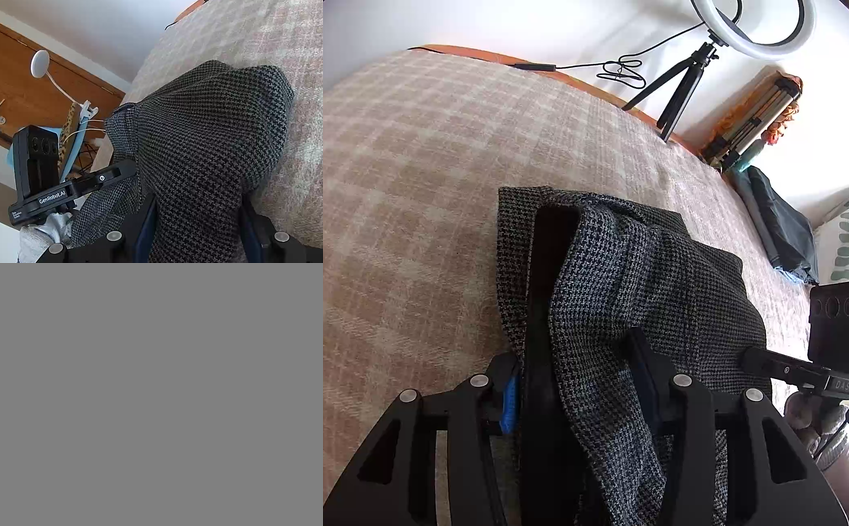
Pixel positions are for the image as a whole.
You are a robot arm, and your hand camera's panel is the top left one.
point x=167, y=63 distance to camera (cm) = 36.7
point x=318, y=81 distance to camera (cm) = 9.8
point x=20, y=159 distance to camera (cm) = 18.6
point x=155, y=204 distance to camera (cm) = 10.5
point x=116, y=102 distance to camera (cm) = 172.8
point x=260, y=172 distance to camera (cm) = 9.5
